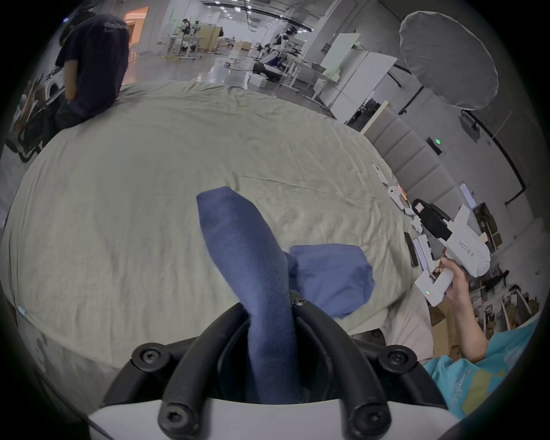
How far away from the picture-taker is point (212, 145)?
382 mm

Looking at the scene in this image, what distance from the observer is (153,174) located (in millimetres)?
273

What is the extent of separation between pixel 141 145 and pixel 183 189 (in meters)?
0.207

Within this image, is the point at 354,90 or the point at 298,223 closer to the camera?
the point at 298,223

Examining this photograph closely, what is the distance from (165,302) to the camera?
0.600ft

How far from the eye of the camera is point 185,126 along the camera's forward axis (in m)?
0.385

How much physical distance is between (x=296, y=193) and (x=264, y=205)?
0.102 meters

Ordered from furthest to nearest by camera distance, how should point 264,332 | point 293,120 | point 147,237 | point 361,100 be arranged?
point 361,100 → point 293,120 → point 147,237 → point 264,332

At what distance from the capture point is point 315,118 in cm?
82.4

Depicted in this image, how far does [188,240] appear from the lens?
9.65 inches

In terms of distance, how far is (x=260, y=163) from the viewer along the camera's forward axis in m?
0.413

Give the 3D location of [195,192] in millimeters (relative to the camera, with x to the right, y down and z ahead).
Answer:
(-157, -55, 294)

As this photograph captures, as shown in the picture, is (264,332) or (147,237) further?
(147,237)

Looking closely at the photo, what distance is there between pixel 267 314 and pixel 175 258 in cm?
21.3

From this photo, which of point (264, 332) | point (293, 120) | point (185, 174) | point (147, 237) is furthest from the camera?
point (293, 120)

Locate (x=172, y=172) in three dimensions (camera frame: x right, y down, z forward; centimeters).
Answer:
(-22.1, -10.3, 29.5)

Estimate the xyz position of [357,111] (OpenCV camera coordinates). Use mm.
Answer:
(1393, -1859, 2127)

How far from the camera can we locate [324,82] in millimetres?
2951

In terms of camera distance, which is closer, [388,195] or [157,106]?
[157,106]

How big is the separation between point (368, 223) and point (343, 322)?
332 mm

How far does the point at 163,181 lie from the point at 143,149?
13.5 centimetres

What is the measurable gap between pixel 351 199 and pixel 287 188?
0.247 meters

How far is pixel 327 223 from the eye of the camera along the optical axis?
15.61 inches
